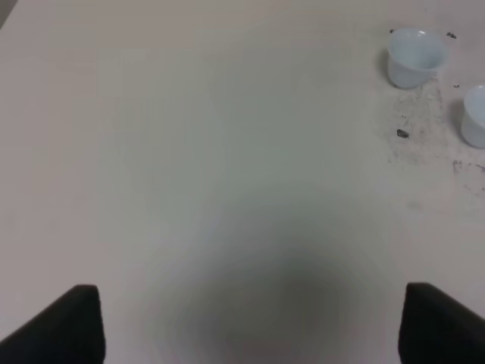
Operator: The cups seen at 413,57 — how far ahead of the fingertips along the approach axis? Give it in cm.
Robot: 37.0 centimetres
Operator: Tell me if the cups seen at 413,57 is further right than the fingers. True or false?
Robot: True
